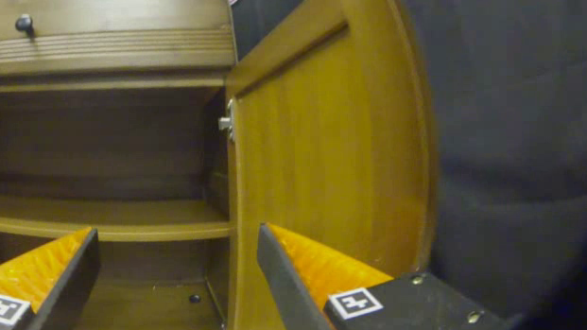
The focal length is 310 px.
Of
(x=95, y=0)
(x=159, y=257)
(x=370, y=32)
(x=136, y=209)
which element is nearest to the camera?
(x=370, y=32)

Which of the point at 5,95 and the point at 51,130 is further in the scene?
the point at 51,130

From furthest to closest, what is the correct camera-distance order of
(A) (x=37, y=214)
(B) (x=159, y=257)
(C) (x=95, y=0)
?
(B) (x=159, y=257), (A) (x=37, y=214), (C) (x=95, y=0)

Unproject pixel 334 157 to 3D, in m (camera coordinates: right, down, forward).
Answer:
(0.026, -0.005, 0.192)

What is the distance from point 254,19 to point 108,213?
0.73m

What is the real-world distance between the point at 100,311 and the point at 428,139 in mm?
736

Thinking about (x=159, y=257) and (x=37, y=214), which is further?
(x=159, y=257)

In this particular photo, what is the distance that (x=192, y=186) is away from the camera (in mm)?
703

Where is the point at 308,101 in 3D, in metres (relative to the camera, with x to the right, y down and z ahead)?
(0.012, -0.049, 0.212)

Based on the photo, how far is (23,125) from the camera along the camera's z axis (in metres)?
0.50

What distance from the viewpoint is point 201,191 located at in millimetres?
716

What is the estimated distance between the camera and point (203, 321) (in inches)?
22.36

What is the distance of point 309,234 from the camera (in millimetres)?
223

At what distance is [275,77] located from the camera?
0.841 ft

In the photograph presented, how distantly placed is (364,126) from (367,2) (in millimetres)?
73

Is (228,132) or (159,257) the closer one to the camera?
(228,132)

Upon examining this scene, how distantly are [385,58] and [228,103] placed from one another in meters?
0.26

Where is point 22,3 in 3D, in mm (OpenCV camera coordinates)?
(-349, -242, 224)

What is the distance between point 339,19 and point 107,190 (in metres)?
0.67

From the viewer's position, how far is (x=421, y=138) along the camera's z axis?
12.6 centimetres

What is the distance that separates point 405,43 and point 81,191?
72.6 centimetres

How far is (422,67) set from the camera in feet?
0.41

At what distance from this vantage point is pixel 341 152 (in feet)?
0.60
